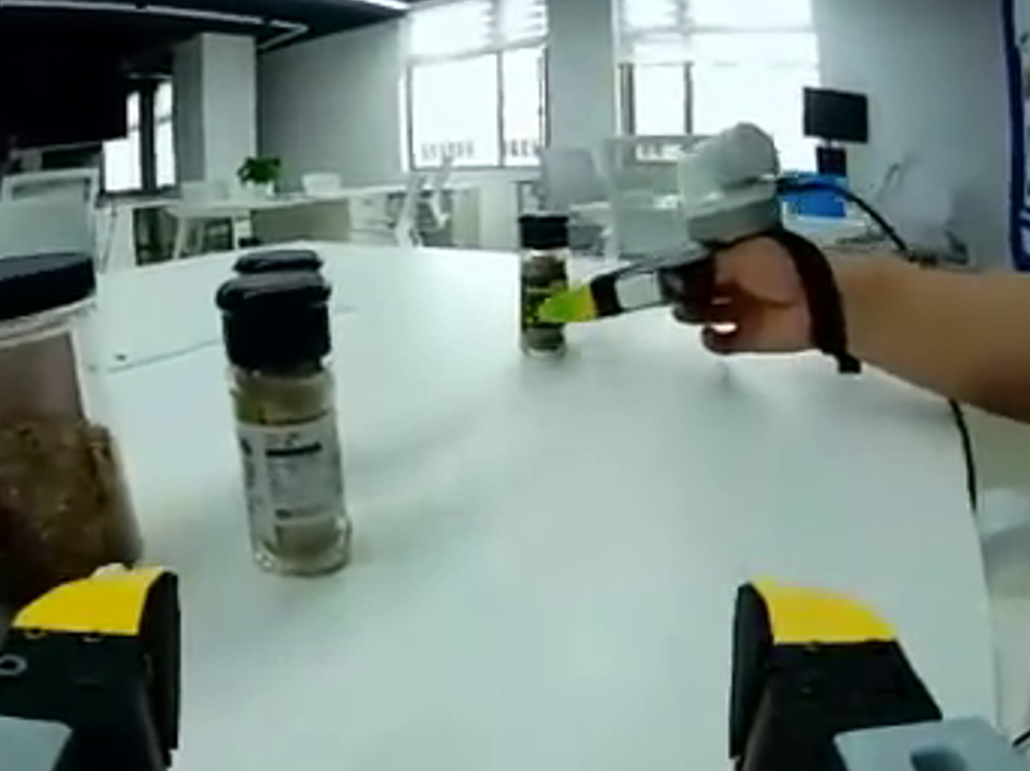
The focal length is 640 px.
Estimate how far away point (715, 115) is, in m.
4.201
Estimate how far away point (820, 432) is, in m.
0.308
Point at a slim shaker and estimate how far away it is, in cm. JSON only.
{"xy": [284, 426], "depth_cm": 20.4}
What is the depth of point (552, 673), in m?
0.163
